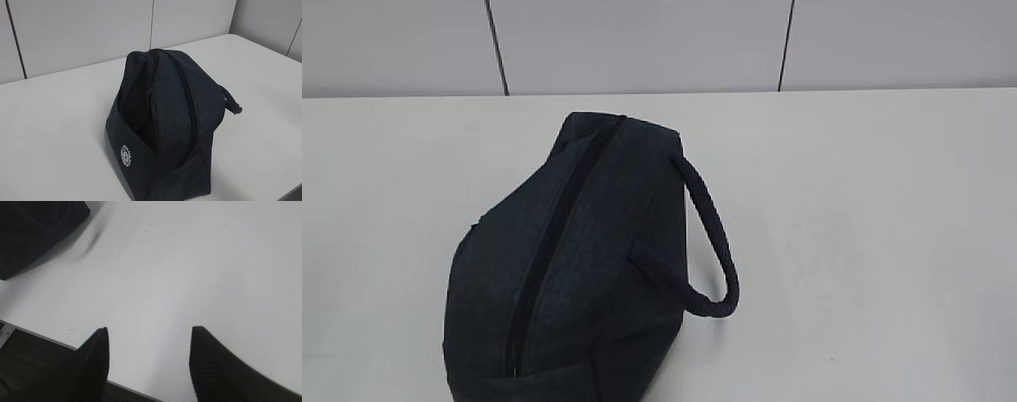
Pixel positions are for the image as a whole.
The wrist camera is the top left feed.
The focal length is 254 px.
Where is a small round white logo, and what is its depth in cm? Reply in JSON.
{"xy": [126, 154], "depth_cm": 38.0}
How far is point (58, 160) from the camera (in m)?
0.43
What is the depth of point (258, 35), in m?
0.87
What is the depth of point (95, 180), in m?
0.41
